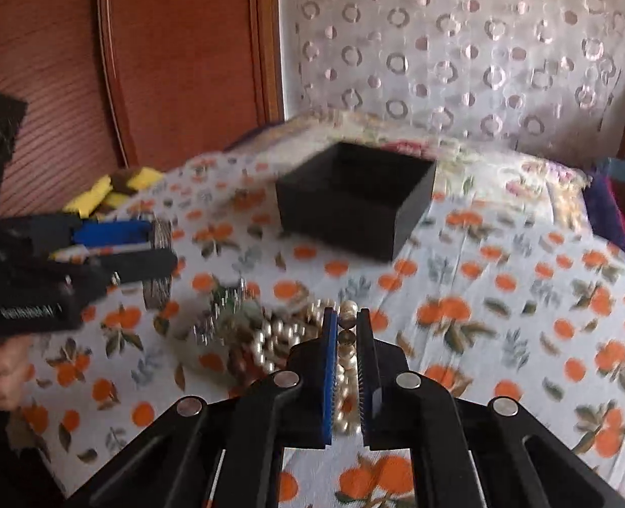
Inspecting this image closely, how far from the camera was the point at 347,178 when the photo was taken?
38.1cm

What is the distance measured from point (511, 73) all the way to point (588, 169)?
2.704 ft

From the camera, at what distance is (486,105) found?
1.59 meters

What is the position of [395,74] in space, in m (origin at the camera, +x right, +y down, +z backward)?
(0.519, -1.184, -1.759)

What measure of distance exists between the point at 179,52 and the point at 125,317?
98.3 cm

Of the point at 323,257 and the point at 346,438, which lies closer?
the point at 346,438

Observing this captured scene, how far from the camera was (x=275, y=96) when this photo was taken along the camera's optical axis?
85.31 inches

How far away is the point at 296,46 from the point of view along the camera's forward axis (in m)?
1.93

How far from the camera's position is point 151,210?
0.39m

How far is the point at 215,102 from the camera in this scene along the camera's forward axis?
1.07 meters

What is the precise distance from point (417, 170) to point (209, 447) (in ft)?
1.06

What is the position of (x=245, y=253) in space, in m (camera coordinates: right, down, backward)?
(-0.067, 0.000, -0.304)

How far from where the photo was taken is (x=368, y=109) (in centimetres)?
200.6

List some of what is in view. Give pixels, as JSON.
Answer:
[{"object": "pearl necklace", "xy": [272, 341]}]

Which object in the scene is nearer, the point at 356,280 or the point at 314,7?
the point at 356,280

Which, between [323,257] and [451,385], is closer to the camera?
[451,385]

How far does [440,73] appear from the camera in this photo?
1.61 metres

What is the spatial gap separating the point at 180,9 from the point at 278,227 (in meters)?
0.99
